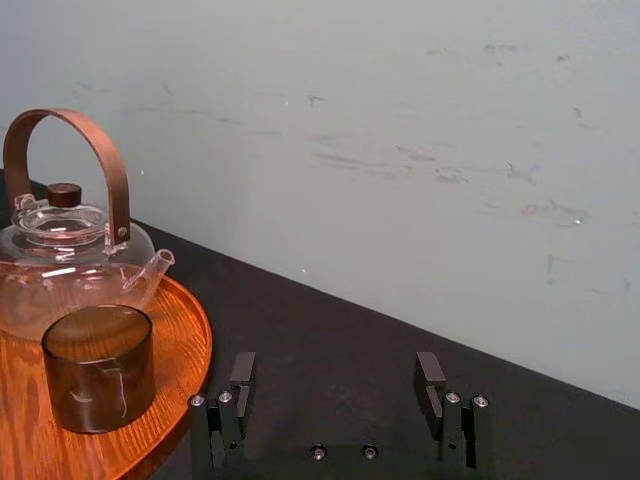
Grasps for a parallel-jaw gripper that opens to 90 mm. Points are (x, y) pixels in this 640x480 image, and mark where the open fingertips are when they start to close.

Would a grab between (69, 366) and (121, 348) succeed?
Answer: No

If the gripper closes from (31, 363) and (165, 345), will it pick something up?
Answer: Yes

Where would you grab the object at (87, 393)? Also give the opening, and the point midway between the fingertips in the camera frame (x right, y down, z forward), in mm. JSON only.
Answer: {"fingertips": [[24, 384], [168, 356]], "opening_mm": 88, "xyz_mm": [-154, 86, 273]}

